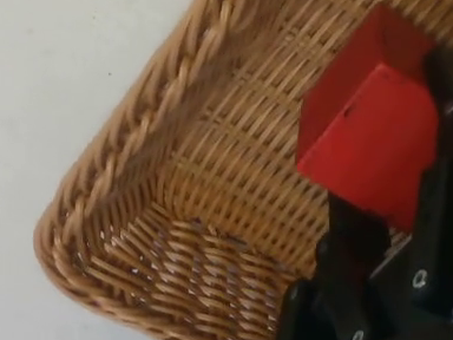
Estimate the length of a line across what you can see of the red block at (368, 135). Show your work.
Actual size ≈ 7.2 cm
Opposite edges: (345, 201), (409, 19)
Size in pixels = √((409 - 345)² + (201 - 19)²) = 193 px
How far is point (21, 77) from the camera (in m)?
0.30
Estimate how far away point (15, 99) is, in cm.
31.1
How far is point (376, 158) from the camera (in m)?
0.24
